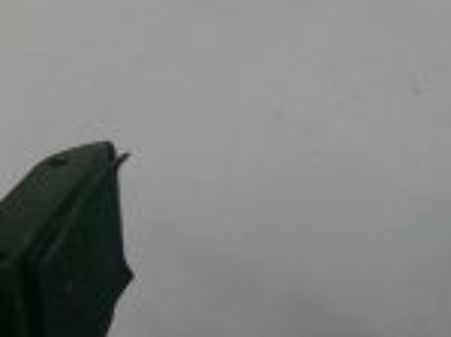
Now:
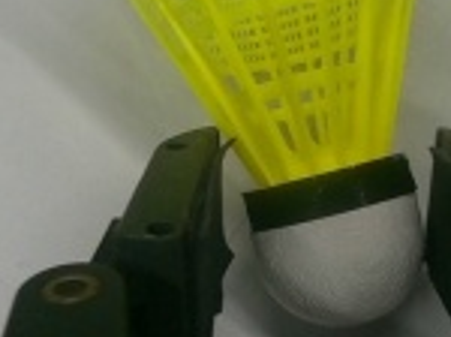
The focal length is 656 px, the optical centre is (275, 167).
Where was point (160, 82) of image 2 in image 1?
out of view
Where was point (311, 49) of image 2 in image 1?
out of view
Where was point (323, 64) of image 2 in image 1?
out of view
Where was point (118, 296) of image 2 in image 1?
on the gripper
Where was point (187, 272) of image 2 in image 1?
on the gripper
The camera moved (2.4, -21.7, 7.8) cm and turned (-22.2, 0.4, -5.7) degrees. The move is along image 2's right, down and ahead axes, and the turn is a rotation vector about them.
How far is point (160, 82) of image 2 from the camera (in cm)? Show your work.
Match in image 1: out of view, so can't triangulate
Depth ~ 12.8 cm
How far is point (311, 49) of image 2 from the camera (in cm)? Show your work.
Match in image 1: out of view, so can't triangulate
Depth ~ 8.3 cm
